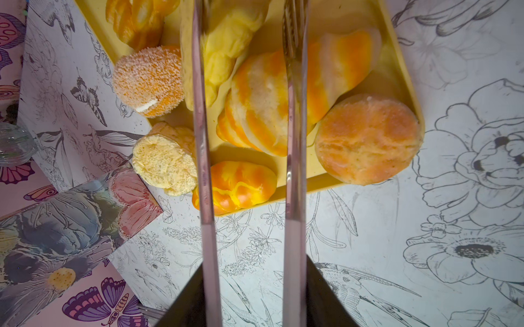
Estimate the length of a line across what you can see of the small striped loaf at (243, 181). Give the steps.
Real span ≈ 4.9 cm
Endpoints: (242, 162), (246, 208)
Span in the image = √((246 - 242)² + (208 - 162)²) = 46 px
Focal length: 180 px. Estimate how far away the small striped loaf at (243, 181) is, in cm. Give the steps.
Depth = focal length · real span / span in the image = 180 · 4.9 / 46 = 19.2 cm
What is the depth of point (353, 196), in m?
0.185
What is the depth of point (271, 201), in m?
0.213
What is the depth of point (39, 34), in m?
0.318
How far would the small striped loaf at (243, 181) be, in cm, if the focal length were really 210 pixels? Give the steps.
Depth = focal length · real span / span in the image = 210 · 4.9 / 46 = 22.4 cm
